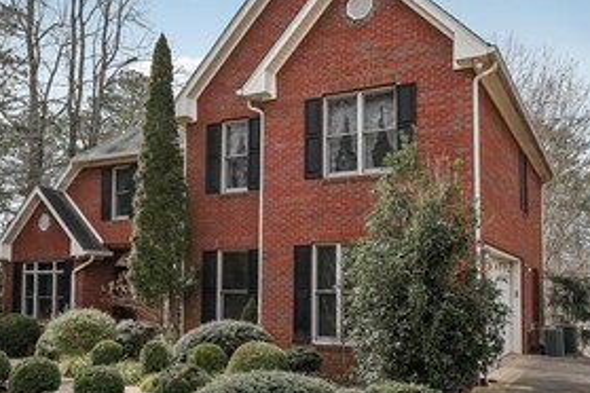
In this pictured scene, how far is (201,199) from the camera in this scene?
14590 mm

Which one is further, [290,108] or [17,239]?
[17,239]

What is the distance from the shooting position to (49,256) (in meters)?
17.6

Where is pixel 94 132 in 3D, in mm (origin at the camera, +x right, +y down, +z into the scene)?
(-7978, -2501, 25086)

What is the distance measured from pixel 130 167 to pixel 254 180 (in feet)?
16.2

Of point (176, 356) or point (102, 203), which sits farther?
point (102, 203)

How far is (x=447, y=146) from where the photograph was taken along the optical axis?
11595 mm

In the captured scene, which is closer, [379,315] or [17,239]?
[379,315]

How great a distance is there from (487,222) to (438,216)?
2.72m

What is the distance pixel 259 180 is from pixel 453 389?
6.64m

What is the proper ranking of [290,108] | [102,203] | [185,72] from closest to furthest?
1. [290,108]
2. [102,203]
3. [185,72]

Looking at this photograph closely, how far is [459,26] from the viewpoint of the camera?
11.6 m

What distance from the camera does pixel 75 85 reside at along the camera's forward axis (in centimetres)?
2502

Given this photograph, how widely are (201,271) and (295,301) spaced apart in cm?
283

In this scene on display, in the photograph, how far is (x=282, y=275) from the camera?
12691mm

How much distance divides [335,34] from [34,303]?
11.6m

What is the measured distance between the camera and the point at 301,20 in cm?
1303

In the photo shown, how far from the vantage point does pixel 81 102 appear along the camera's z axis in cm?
2553

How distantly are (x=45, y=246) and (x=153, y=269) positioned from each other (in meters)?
5.46

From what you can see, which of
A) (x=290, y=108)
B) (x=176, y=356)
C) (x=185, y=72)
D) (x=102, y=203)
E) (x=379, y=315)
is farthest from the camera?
(x=185, y=72)

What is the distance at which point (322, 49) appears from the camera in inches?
513

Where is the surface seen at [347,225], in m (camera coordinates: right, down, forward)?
(1.01, 0.57, 12.19)

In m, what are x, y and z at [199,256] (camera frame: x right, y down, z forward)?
(-2.20, 1.41, 14.37)
